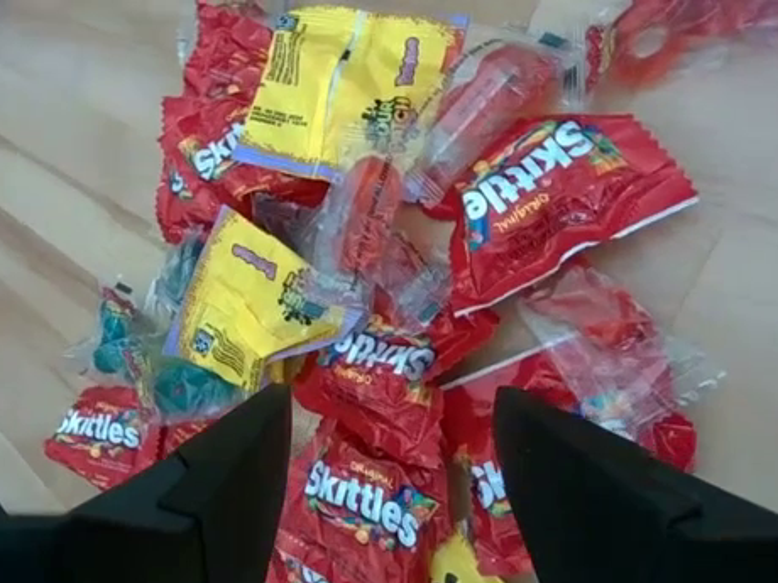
What is the lateral distance, with direction, from the gripper tips to the red packet located at (575, 179)? Reply in plain English. Answer: Probably 0.066 meters to the right.
need the TCP aimed at the red packet located at (575, 179), camera frame up or down? Reply in plain English. Answer: Shift up, then it points at the red packet located at (575, 179).
How far apart are the fingertips and the yellow packet located at (249, 323)? Reply in plain English. Answer: 0.138 meters.
